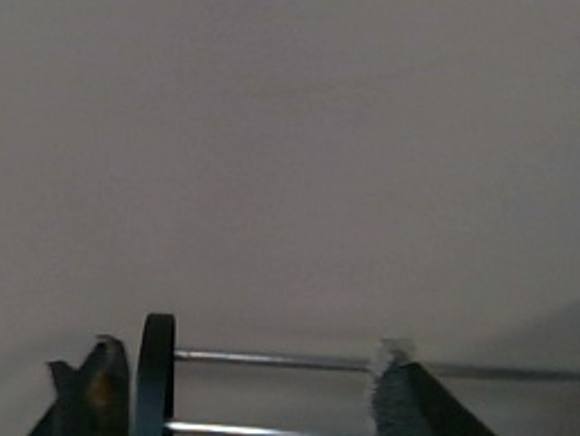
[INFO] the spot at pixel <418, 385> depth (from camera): 9 cm
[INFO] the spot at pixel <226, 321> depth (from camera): 61 cm
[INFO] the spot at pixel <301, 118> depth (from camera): 52 cm
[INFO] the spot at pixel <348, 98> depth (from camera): 52 cm
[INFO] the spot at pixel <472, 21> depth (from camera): 49 cm
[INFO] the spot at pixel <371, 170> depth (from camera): 55 cm
